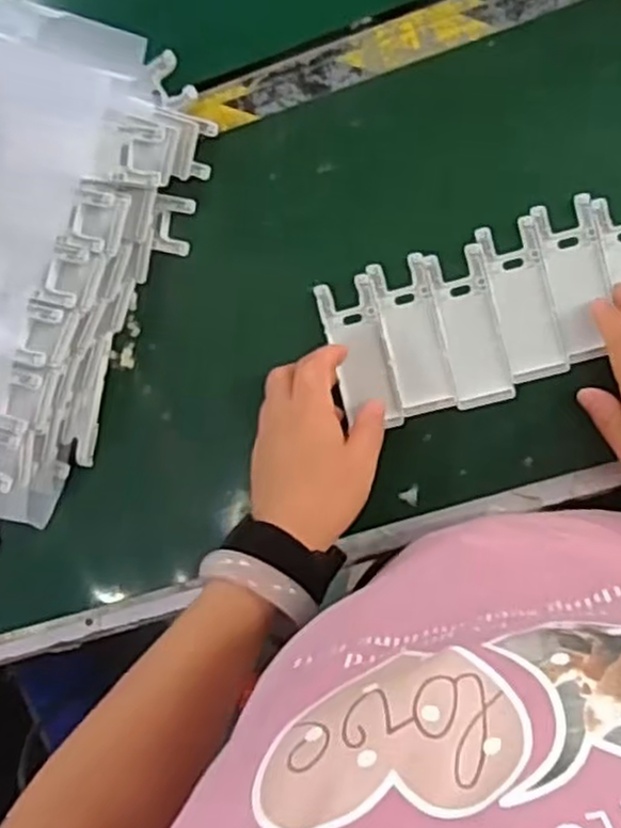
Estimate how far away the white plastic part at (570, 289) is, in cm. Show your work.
Opposite edges: (541, 206), (581, 363)
Actual size ≈ 10.6 cm
Apparent size = √((581 − 541)² + (363 − 206)²) = 162 px
Focal length ≈ 780 px
Depth = focal length × actual size ÷ apparent size = 780 × 10.6 ÷ 162 = 51.0 cm
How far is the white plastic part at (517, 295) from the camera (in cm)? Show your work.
Opposite edges: (486, 229), (530, 382)
Actual size ≈ 10.6 cm
Apparent size = √((530 − 486)² + (382 − 229)²) = 159 px
Depth = focal length × actual size ÷ apparent size = 780 × 10.6 ÷ 159 = 52.0 cm
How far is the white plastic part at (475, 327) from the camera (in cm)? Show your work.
Opposite edges: (466, 246), (506, 400)
Actual size ≈ 10.7 cm
Apparent size = √((506 − 466)² + (400 − 246)²) = 159 px
Depth = focal length × actual size ÷ apparent size = 780 × 10.7 ÷ 159 = 52.5 cm
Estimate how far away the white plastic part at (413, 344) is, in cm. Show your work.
Opposite edges: (414, 254), (449, 408)
Actual size ≈ 10.7 cm
Apparent size = √((449 − 414)² + (408 − 254)²) = 158 px
Depth = focal length × actual size ÷ apparent size = 780 × 10.7 ÷ 158 = 52.8 cm
